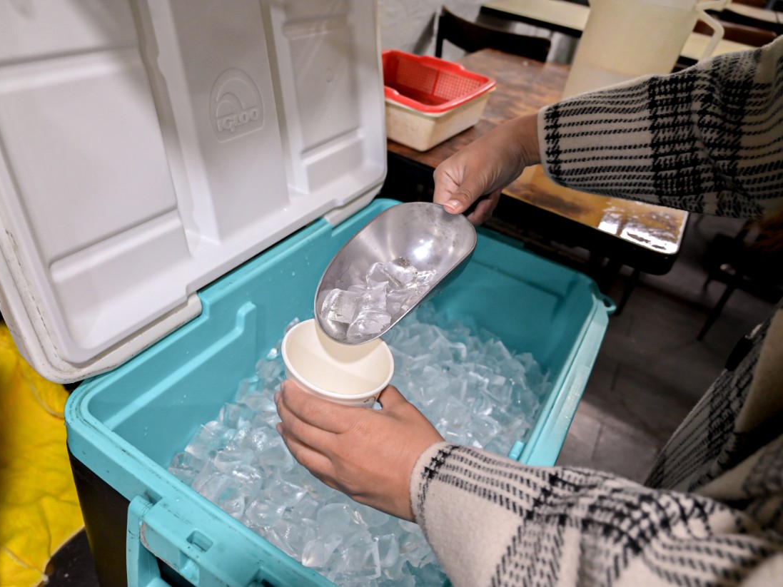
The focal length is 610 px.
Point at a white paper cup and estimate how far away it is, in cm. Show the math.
Pixel: (336, 366)
Endpoints: (283, 347), (388, 383)
Size in the image = √((388 - 283)² + (383 - 347)²) = 111 px
Physical size ≈ 9.1 cm
Depth = focal length · physical size / size in the image = 610 · 9.1 / 111 = 50.0 cm
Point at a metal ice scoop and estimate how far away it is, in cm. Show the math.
Pixel: (392, 264)
Endpoints: (320, 327), (461, 215)
Size in the image = √((461 - 320)² + (327 - 215)²) = 180 px
Physical size ≈ 14.9 cm
Depth = focal length · physical size / size in the image = 610 · 14.9 / 180 = 50.5 cm
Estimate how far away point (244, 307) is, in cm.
53.2
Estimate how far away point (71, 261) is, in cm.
40.2
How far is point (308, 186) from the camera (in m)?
0.562
